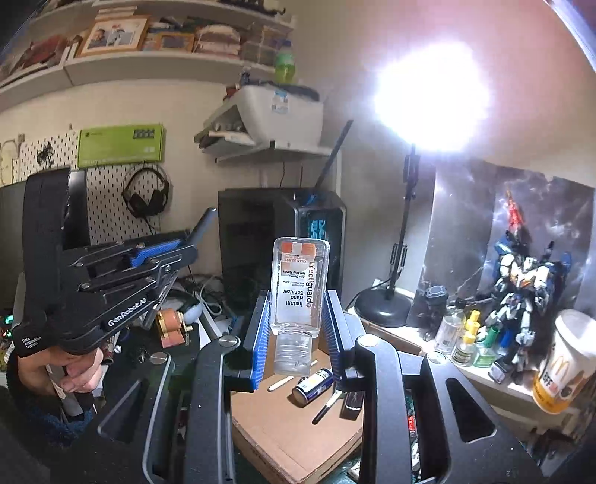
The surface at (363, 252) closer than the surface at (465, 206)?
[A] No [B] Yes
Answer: [A] No
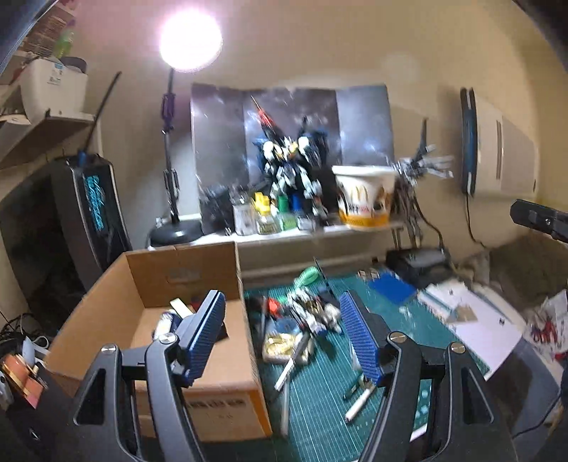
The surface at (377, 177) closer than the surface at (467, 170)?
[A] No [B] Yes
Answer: [B] Yes
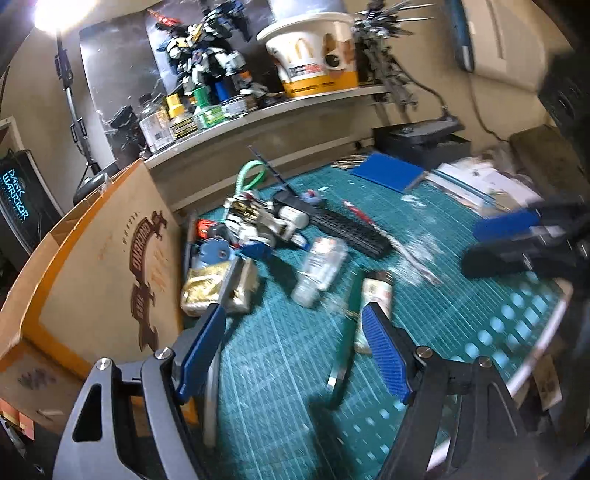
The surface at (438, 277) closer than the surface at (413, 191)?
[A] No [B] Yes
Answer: [B] Yes
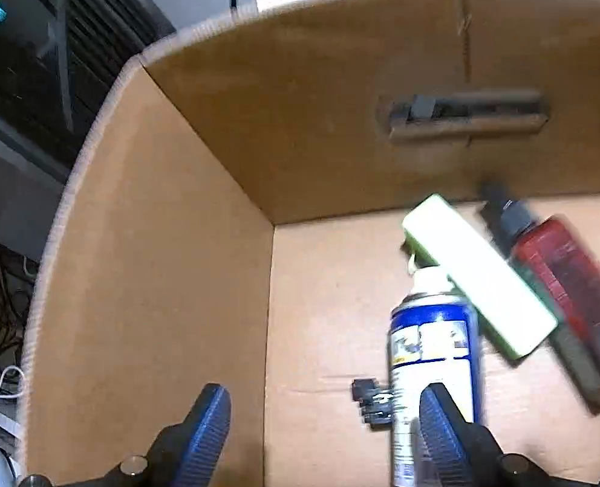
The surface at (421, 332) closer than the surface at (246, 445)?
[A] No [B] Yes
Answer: [B] Yes
